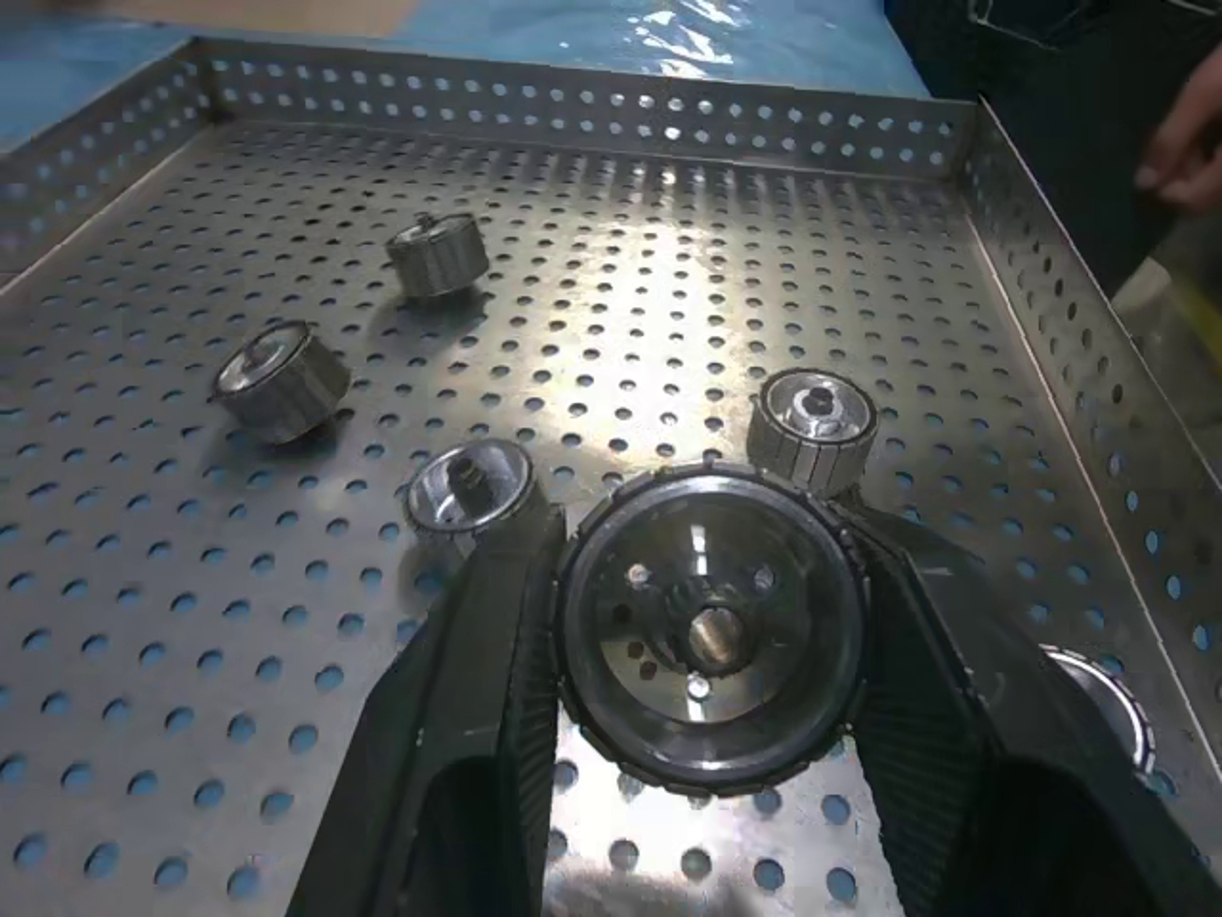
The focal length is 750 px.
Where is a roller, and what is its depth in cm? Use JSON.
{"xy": [711, 631], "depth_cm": 8.8}
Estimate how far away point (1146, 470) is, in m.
0.208
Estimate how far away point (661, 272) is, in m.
0.313
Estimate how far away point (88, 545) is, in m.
0.210
